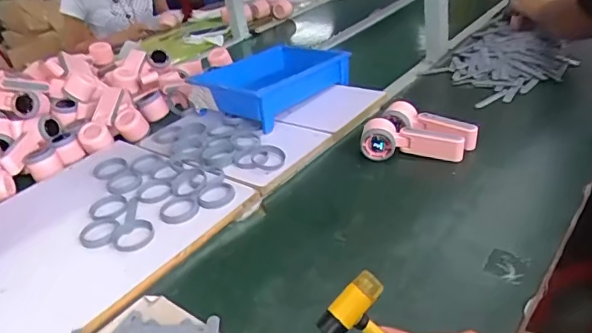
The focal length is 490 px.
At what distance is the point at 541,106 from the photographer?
2.943ft

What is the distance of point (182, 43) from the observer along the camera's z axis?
1714mm

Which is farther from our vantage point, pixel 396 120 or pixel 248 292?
pixel 396 120

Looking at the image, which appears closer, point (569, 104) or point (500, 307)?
point (500, 307)

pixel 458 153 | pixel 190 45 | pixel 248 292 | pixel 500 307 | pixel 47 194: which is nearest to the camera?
pixel 500 307

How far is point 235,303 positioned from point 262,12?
1.52 meters

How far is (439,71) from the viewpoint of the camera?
108.7cm

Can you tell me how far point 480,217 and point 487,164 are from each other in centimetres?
12.1

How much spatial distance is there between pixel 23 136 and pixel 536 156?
96.8 centimetres

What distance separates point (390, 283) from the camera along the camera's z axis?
0.59 meters

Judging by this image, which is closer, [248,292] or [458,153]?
[248,292]

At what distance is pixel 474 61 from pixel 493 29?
0.615 feet

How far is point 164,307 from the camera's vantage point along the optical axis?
61.8 cm

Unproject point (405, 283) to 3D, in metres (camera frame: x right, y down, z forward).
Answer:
(0.131, 0.140, 0.588)

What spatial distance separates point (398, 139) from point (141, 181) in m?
0.44

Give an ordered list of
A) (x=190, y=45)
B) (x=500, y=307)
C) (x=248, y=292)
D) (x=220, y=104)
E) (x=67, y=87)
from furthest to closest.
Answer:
1. (x=190, y=45)
2. (x=67, y=87)
3. (x=220, y=104)
4. (x=248, y=292)
5. (x=500, y=307)

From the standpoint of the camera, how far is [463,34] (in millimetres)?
1173

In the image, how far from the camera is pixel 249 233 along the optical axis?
2.280ft

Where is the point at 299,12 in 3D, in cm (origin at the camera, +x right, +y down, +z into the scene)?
(1.3, -62.4, 199.9)

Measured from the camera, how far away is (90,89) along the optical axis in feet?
3.60

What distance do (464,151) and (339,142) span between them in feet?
0.75

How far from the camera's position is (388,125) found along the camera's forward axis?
32.72 inches

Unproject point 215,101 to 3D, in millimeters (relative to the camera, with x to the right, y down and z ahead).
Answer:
(-161, -130, 989)
